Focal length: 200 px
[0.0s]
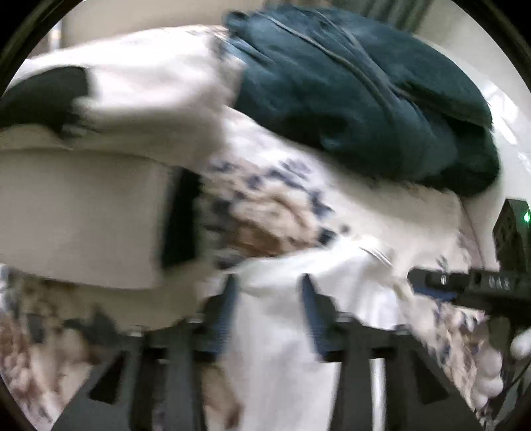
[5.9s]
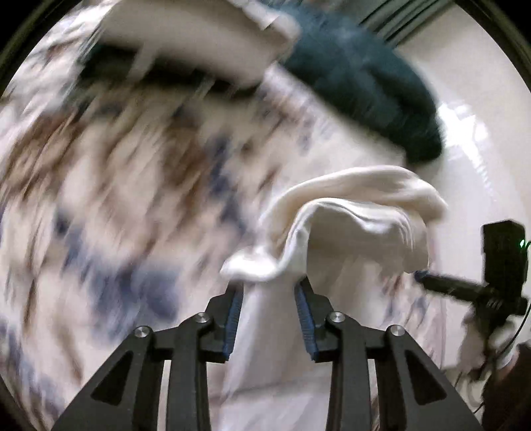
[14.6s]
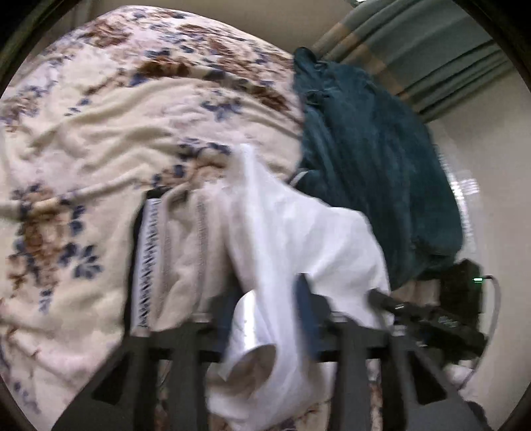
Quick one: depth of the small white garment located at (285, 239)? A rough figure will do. The camera is 6 inches from the small white garment located at (285, 239).
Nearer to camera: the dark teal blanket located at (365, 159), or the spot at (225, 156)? The spot at (225, 156) sits closer.
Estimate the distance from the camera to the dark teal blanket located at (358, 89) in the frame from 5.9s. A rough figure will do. It's roughly 15 inches from the lens.
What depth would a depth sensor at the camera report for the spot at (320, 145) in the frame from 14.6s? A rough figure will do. I'd estimate 19 inches.
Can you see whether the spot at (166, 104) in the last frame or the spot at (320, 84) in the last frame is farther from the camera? The spot at (320, 84) in the last frame lies farther out.
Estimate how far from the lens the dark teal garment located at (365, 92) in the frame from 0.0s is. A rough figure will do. Close to 8 inches.
